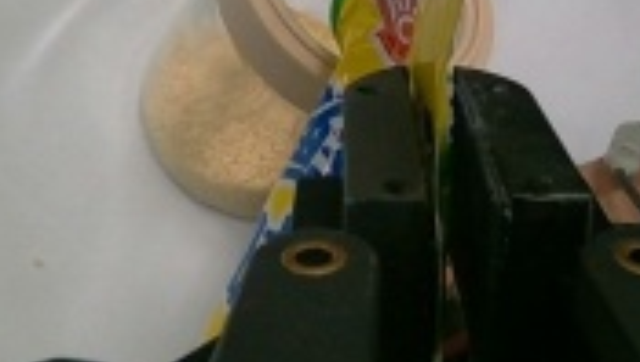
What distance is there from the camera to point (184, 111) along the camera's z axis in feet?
0.822

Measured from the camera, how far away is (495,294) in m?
0.082

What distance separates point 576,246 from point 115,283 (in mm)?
195

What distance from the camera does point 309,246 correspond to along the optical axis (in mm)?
78

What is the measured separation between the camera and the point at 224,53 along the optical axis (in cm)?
21.2

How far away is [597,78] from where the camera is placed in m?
0.383

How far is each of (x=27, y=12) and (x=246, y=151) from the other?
9.5 cm

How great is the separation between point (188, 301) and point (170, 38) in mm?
86

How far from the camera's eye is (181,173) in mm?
265

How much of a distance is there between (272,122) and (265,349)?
0.516 feet

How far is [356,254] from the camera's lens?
0.250 feet

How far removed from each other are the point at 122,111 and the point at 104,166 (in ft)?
0.068

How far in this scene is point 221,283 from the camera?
0.873 ft

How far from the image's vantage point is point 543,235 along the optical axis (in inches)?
3.13

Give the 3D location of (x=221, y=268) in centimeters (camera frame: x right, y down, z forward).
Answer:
(-3.2, 2.9, 26.8)

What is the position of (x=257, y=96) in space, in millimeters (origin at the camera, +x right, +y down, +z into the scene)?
(-16, -23, 212)

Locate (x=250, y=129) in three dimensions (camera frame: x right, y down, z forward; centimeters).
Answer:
(-2.0, -1.5, 22.8)
